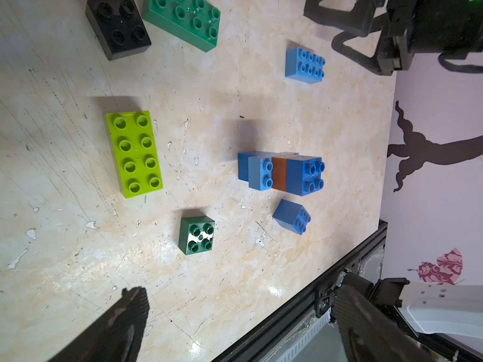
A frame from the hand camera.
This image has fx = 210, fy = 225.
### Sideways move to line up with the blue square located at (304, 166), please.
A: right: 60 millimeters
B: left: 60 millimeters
A

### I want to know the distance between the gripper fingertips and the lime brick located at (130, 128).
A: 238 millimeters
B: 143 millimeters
B

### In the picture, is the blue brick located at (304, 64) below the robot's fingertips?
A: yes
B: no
B

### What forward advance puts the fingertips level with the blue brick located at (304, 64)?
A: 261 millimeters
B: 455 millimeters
A

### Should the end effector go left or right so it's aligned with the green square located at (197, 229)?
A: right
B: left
B

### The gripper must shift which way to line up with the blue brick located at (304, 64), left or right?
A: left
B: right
B

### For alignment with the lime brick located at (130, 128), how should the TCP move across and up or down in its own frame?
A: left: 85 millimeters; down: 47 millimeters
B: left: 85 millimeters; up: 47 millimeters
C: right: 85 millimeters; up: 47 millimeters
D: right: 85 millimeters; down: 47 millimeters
B

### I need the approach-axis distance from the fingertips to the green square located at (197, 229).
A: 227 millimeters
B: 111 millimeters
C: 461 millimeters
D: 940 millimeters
B

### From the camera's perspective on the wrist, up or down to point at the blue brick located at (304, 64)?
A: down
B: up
B

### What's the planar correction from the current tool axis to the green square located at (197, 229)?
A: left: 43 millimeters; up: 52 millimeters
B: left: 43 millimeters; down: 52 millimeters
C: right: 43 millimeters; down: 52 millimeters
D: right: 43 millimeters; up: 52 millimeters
B

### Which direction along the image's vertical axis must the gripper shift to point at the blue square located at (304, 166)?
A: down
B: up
B

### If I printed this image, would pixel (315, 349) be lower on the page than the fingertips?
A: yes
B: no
A

